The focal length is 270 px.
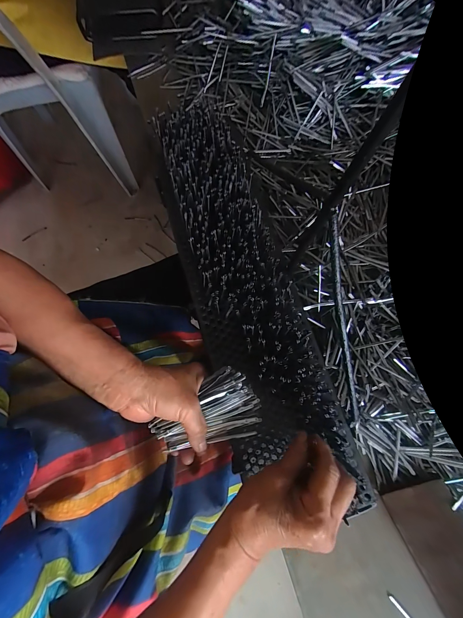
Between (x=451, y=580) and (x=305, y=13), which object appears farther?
(x=305, y=13)

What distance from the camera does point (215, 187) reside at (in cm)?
38.0

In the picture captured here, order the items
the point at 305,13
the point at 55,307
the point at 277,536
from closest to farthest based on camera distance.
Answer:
the point at 277,536 → the point at 55,307 → the point at 305,13

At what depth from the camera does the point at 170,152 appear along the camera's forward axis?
15.45 inches

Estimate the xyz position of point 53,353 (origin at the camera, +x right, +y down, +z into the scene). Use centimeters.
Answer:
(-17.4, 4.3, 26.6)

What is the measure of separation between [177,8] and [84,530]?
3.166ft

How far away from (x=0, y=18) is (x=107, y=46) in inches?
8.46

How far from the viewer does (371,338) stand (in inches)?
15.72

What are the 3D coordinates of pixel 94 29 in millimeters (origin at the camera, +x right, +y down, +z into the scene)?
(-263, -534, 520)

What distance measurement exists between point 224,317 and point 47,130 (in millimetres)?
1114

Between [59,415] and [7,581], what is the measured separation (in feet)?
0.35

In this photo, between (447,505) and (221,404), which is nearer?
(221,404)

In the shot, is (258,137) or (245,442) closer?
(245,442)

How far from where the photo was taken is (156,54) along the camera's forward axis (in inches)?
23.24

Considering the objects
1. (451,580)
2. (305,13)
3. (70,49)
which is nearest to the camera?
(451,580)

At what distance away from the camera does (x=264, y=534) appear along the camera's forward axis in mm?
236

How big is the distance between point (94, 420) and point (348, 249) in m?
0.40

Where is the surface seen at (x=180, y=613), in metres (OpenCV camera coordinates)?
(-0.041, 0.249, 0.222)

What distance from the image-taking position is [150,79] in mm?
581

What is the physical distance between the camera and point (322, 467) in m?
0.25

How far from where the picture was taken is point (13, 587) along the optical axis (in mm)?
153

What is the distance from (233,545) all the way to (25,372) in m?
0.24

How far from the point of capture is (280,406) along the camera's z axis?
34.8 cm
